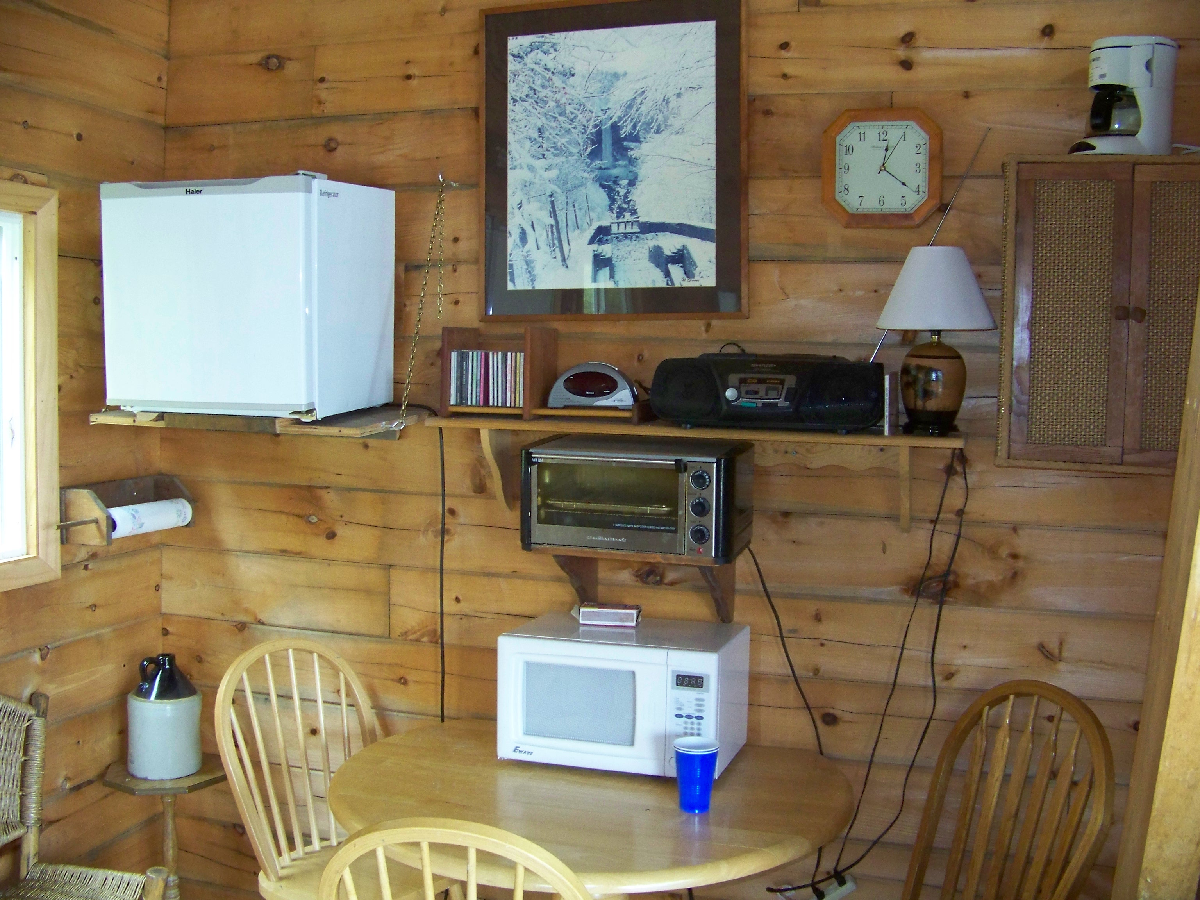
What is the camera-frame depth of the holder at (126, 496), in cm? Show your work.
Edge pixels: (58, 524), (194, 503)
Physical span across the view ≈ 34.5 cm
Apparent span = sqrt((194 - 58)^2 + (524 - 503)^2) = 138 px
Focal length ≈ 1250 px
Depth = focal length * physical span / apparent span = 1250 * 34.5 / 138 = 312.5 cm
